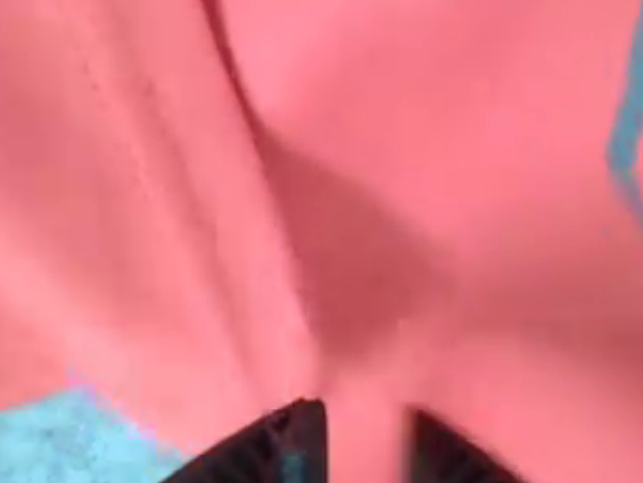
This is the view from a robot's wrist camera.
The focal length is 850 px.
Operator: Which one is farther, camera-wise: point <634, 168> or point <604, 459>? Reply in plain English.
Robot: Point <604, 459>, I'd say.
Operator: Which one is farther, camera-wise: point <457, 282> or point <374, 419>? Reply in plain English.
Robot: Point <374, 419>, I'd say.
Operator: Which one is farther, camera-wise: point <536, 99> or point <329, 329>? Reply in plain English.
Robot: Point <329, 329>, I'd say.
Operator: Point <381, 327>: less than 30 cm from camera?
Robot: Yes.
